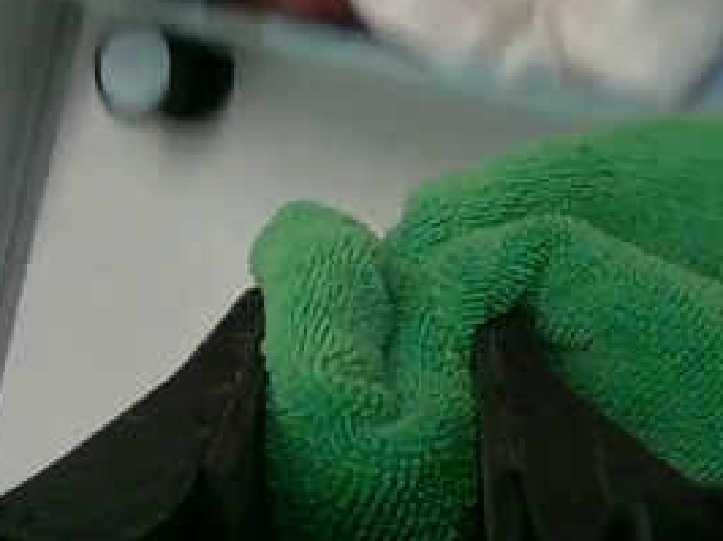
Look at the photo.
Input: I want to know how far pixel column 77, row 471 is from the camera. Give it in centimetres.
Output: 9
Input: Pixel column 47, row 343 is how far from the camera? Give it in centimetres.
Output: 65
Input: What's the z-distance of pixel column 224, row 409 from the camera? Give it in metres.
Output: 0.10
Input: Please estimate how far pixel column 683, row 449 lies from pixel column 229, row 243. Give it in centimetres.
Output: 44
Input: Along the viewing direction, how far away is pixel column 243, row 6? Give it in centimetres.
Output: 41
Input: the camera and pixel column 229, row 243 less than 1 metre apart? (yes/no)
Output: yes
